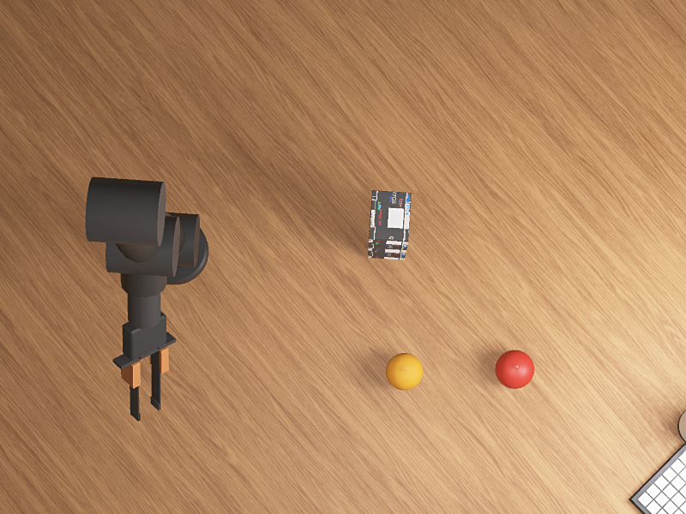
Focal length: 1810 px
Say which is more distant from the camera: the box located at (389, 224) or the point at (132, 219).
box located at (389, 224)
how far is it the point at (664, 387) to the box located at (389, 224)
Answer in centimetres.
55
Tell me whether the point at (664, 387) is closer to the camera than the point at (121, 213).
Nope.
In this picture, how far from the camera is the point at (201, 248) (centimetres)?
297
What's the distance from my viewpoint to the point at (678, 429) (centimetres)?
294
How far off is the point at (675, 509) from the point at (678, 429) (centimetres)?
13
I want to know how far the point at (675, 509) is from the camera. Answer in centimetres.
292
